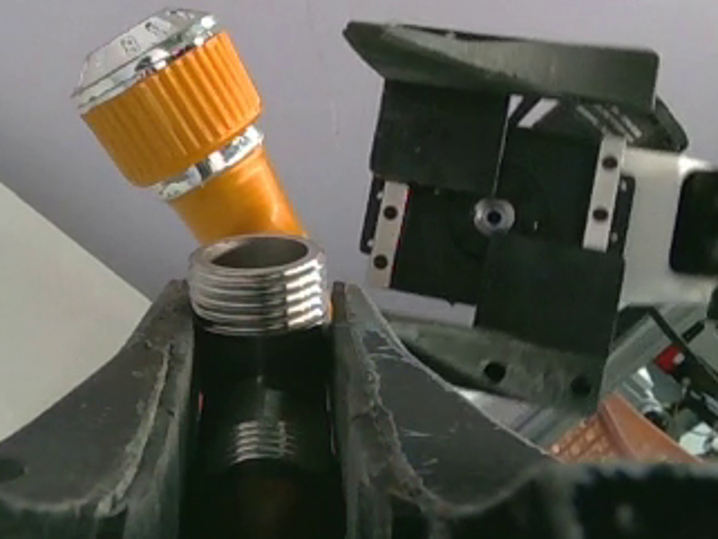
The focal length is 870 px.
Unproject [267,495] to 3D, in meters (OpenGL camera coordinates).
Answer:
(-0.012, -0.029, -0.114)

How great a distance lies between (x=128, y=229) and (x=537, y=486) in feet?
2.826

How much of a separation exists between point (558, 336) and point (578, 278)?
2.2 centimetres

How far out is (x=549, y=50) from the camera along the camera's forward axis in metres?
0.304

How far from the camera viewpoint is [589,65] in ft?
1.008

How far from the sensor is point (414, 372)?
106 mm

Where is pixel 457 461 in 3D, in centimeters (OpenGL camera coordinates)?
(0.8, -1.7, -7.8)

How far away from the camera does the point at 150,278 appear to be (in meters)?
0.887

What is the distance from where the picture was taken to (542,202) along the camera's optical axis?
1.115ft

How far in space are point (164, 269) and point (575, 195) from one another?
24.22 inches

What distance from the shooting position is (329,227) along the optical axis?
86.2 cm

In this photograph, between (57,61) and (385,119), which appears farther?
(57,61)

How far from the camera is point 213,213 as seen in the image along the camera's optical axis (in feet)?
0.452

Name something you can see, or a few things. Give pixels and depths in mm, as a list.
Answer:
- grey metal pipe fitting (260, 291): 127 mm

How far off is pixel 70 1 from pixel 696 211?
2.116 ft

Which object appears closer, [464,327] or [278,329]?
[278,329]

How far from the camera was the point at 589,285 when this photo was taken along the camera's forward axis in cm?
32.2

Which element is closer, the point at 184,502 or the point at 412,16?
the point at 184,502
